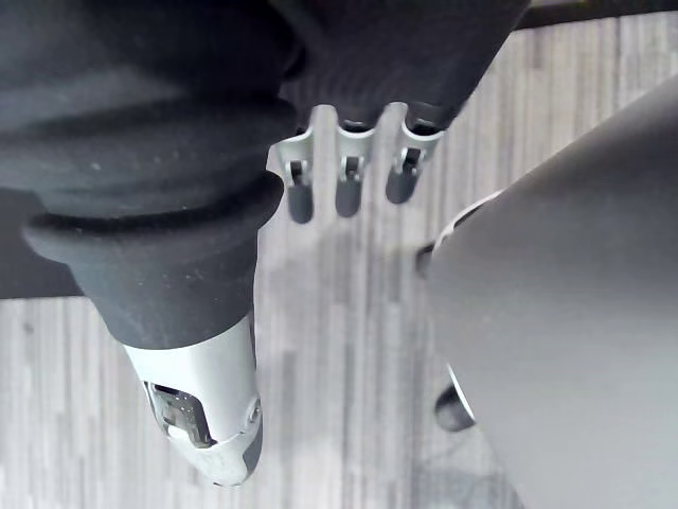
Comparing the spot at pixel (153, 298) with the spot at pixel (153, 456), the object at greater depth is the spot at pixel (153, 456).
The camera sees the spot at pixel (625, 491) at a depth of 0.066m.
Subtracting the depth of the spot at pixel (478, 91) from that of the spot at pixel (90, 341) gives 0.175m.
The distance from the spot at pixel (643, 276) to the spot at pixel (90, 341) is 0.955m.
Between the spot at pixel (50, 468) and the spot at pixel (643, 276), the one more in the foreground is the spot at pixel (643, 276).
